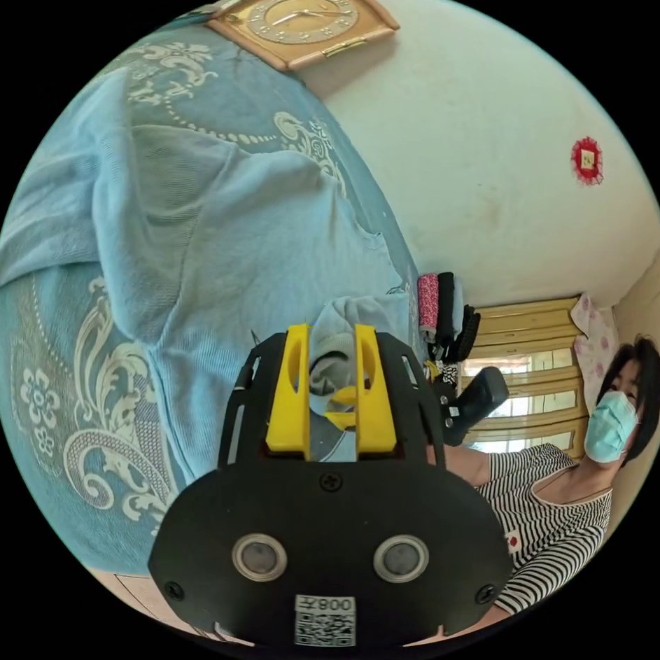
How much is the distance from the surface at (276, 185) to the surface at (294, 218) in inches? 2.4 inches
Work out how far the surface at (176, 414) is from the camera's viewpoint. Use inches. 5.2 inches
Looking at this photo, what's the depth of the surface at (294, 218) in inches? 11.1 inches
